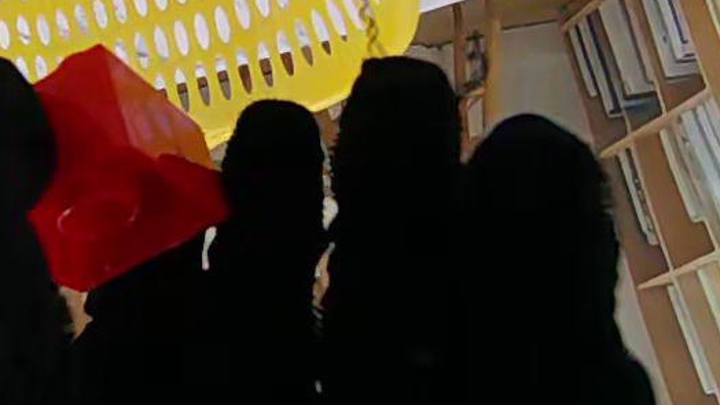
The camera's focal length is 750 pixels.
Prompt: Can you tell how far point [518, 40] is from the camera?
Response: 72.7 cm

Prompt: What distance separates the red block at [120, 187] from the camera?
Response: 10.8 cm

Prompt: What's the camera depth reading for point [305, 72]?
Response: 21.4 cm

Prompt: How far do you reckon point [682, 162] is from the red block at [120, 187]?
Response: 66.4 cm

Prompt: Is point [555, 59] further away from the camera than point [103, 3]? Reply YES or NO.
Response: YES

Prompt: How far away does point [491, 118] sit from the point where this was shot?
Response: 68.9 cm

